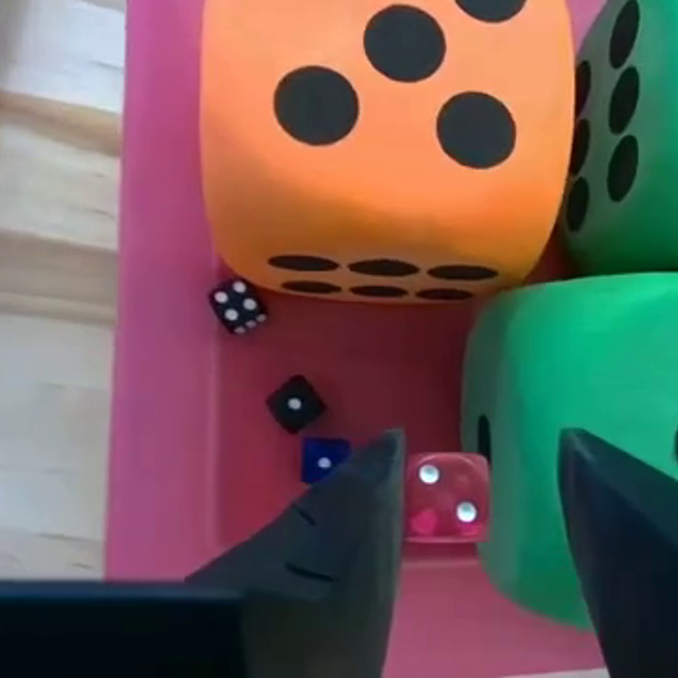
- the pink plastic tray at (161,283) distance (gripper tips) (cm): 13.0
